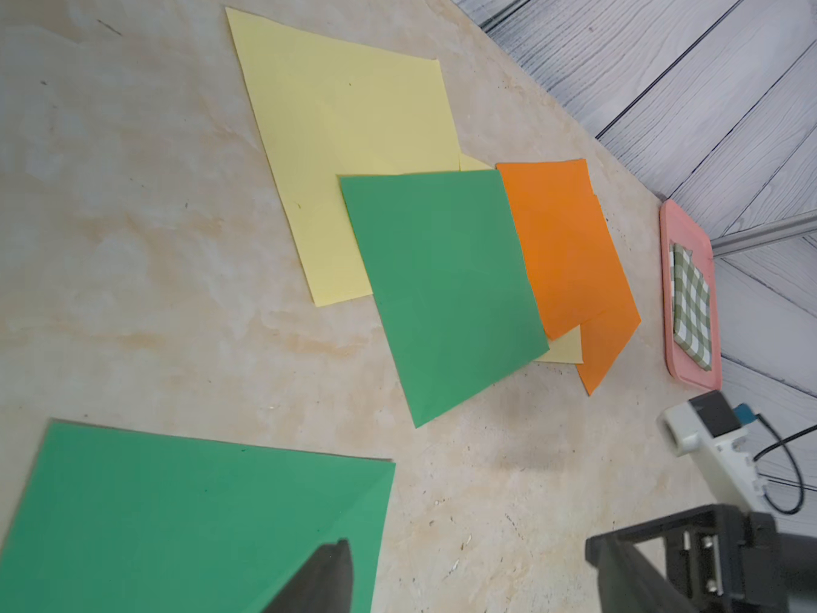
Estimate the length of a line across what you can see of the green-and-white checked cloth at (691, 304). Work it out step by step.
Real size ≈ 19.2 cm
Edges: (689, 249), (693, 359)
Size in pixels = √((693 - 689)² + (359 - 249)²) = 110 px
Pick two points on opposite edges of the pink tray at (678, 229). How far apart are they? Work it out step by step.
Real size ≈ 30.0 cm
Edges: (684, 211), (694, 385)
Size in pixels = √((694 - 684)² + (385 - 211)²) = 174 px
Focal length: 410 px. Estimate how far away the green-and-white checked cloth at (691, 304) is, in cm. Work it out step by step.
Distance from the camera = focal length · real size / size in pixels = 410 · 19.2 / 110 = 71.6 cm
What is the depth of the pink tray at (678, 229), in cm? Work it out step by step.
Distance from the camera = focal length · real size / size in pixels = 410 · 30.0 / 174 = 70.7 cm
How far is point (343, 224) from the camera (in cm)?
30.5
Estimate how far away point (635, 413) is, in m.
0.561
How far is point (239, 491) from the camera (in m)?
0.236
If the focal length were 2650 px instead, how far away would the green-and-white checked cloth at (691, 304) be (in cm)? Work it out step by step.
Distance from the camera = focal length · real size / size in pixels = 2650 · 19.2 / 110 = 462.5 cm
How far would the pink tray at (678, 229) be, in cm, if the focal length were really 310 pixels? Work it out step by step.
Distance from the camera = focal length · real size / size in pixels = 310 · 30.0 / 174 = 53.4 cm
